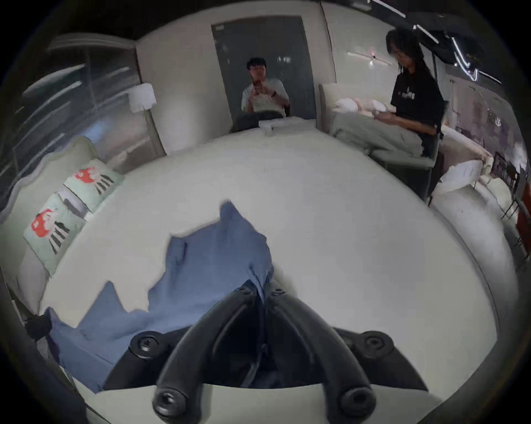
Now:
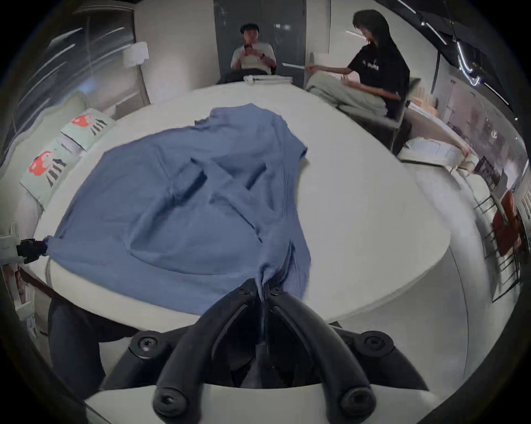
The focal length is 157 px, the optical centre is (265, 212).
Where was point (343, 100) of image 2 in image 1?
[377, 144]
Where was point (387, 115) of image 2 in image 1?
[423, 154]
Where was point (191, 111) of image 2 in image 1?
[198, 194]
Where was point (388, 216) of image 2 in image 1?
out of view
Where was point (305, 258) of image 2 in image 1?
out of view
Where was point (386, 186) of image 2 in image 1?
out of view
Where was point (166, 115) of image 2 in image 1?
[168, 191]
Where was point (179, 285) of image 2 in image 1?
out of view
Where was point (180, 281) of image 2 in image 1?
out of view
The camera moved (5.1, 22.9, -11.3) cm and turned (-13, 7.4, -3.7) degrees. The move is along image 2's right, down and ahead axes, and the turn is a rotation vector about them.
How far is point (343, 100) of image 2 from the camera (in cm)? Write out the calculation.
Match in image 1: (377, 144)
Lens distortion: too large to triangulate
Estimated depth ≈ 73.6 cm
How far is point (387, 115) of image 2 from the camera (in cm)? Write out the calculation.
Match in image 1: (423, 154)
Lens distortion: too large to triangulate
Estimated depth ≈ 69.3 cm
